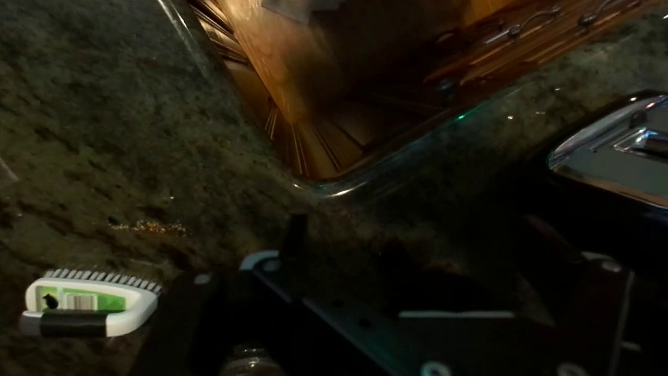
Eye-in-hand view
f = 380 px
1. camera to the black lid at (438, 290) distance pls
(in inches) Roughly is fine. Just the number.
17
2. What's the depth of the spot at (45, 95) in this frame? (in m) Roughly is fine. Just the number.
0.32
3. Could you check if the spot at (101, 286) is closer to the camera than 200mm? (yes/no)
No
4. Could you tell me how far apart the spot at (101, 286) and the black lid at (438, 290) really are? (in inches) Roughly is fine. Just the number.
13
